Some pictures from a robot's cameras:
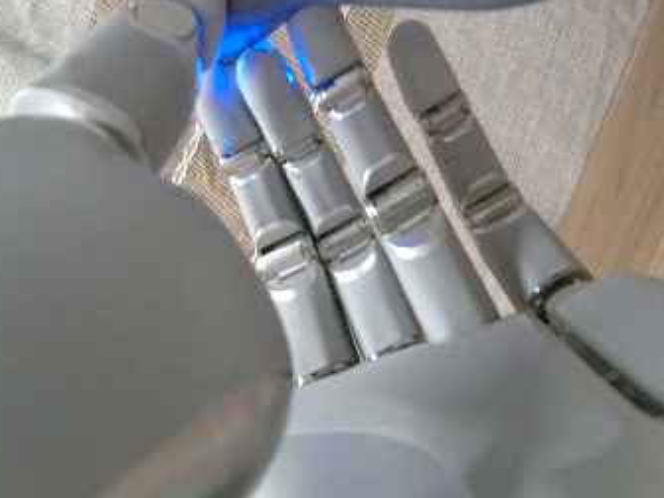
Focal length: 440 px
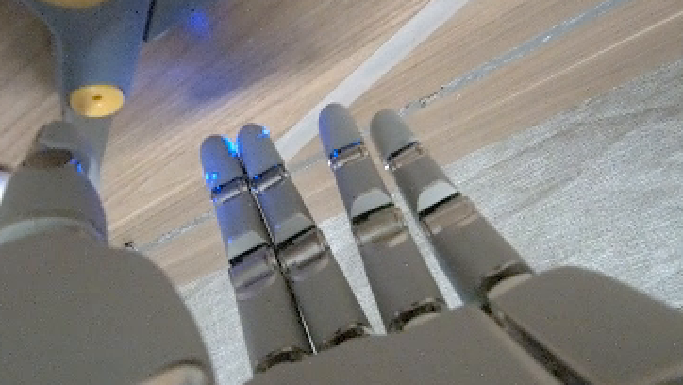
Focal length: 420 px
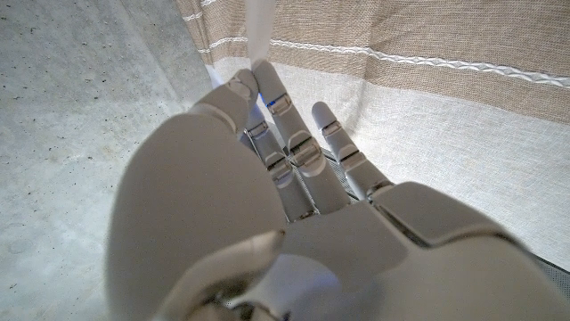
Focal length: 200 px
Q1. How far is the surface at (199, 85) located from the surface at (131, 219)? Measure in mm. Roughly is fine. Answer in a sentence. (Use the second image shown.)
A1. The estimated distance from the surface at (131, 219) to the surface at (199, 85) is 158 mm.

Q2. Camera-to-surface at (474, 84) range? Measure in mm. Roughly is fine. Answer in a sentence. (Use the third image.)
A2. In camera coordinates, the surface at (474, 84) has a depth of 321 mm.

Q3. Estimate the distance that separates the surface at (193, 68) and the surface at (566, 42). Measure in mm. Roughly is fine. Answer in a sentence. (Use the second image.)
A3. Measured in 3D, the distance from the surface at (193, 68) to the surface at (566, 42) is 258 mm.

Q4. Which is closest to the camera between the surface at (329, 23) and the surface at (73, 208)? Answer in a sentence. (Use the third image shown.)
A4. Of the surface at (329, 23) and the surface at (73, 208), the one in front from the camera's view is the surface at (329, 23).

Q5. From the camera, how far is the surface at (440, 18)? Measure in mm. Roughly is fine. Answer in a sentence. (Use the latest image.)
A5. The picture puts the surface at (440, 18) at a depth of 296 mm.

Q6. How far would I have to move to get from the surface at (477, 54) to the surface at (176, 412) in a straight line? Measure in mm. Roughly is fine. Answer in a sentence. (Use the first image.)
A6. The actual distance between the surface at (477, 54) and the surface at (176, 412) is close to 514 mm.

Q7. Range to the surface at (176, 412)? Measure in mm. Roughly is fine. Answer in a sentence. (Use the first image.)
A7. The surface at (176, 412) appears at a camera distance of 44 mm.

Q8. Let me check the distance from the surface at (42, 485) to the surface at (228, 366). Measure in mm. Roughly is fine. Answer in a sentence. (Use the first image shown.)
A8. As the crow flies, the surface at (42, 485) to the surface at (228, 366) is 18 mm.

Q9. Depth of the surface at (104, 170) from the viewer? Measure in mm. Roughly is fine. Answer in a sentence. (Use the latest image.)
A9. The surface at (104, 170) lies at roughly 725 mm from the camera.

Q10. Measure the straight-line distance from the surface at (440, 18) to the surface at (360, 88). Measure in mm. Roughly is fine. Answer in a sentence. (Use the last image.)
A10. The 3D distance between the surface at (440, 18) and the surface at (360, 88) comes to 173 mm.

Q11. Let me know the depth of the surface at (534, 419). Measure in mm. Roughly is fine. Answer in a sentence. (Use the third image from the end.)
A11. Seen from the camera, the surface at (534, 419) lies at a depth of 61 mm.

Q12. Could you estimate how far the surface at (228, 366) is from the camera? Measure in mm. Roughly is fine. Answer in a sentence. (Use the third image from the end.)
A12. The camera sees the surface at (228, 366) at a depth of 48 mm.

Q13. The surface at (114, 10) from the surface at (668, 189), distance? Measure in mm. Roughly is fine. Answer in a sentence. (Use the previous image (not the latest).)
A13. The distance from the surface at (114, 10) to the surface at (668, 189) is 543 mm.

